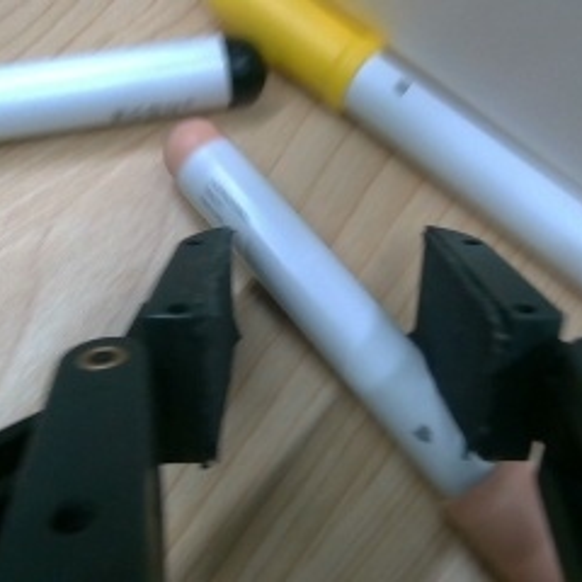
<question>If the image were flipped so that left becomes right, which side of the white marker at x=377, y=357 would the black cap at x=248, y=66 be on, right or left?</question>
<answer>right</answer>
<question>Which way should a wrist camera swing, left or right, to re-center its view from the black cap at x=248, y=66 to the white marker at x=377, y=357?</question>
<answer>right</answer>
